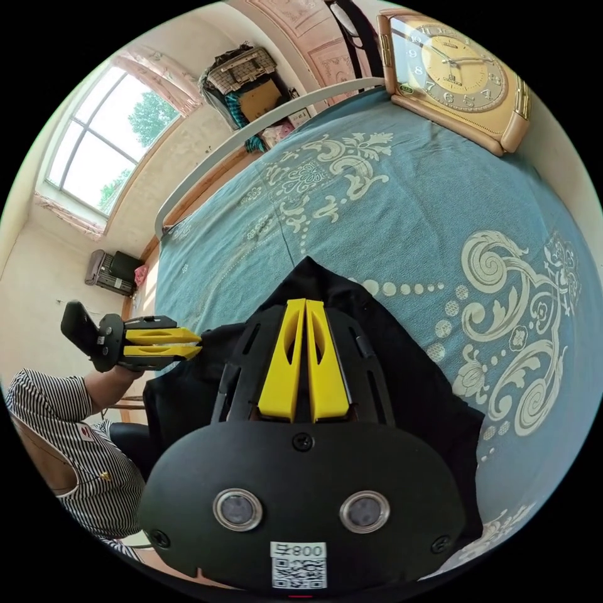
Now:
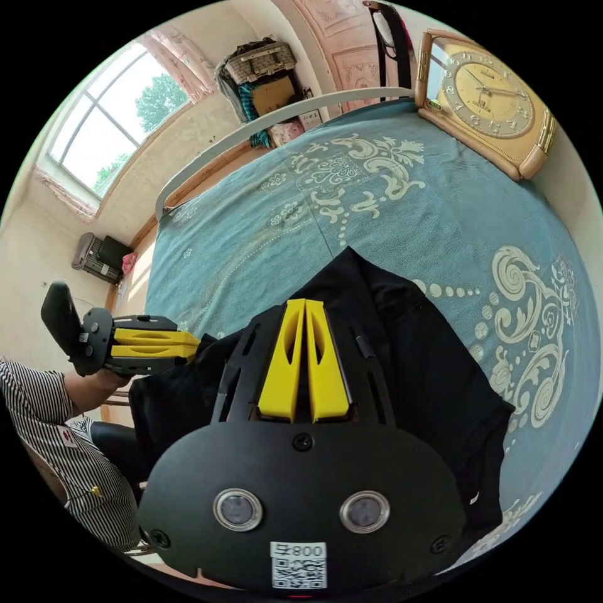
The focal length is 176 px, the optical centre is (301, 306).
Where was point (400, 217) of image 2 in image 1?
[358, 217]
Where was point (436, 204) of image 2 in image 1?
[398, 197]
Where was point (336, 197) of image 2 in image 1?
[301, 206]
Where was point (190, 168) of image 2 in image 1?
[181, 190]
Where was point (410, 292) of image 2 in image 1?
[354, 294]
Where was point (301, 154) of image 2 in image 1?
[275, 165]
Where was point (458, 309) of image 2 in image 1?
[414, 307]
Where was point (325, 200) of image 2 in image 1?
[291, 210]
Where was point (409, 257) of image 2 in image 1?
[363, 258]
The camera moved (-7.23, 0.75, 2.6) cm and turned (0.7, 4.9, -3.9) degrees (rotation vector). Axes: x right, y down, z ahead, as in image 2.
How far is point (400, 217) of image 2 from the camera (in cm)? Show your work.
Same point in image 1: (358, 217)
Lens distortion: too large to triangulate
Depth by eye ≈ 21.5 cm
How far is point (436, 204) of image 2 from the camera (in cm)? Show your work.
Same point in image 1: (398, 197)
Lens distortion: too large to triangulate
Depth by eye ≈ 19.8 cm
